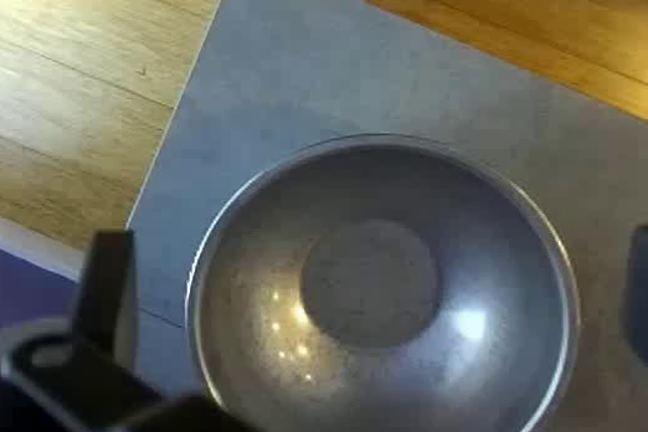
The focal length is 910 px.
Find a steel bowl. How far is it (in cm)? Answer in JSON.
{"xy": [385, 318], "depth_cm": 53.8}
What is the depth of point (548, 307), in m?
0.47
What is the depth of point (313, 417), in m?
0.53
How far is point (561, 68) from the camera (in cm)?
129.4
